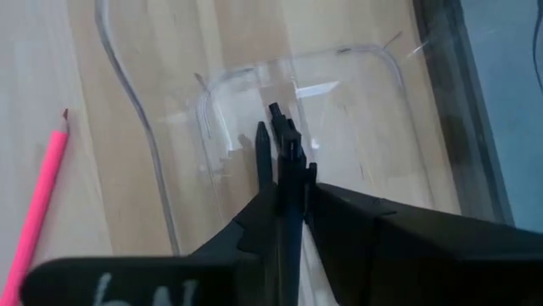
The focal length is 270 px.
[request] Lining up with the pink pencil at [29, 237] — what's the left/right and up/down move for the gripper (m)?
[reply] left 0.162 / down 0.054
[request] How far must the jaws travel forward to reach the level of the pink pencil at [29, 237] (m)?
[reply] 0.043
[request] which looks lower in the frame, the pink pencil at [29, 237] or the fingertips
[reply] the pink pencil at [29, 237]
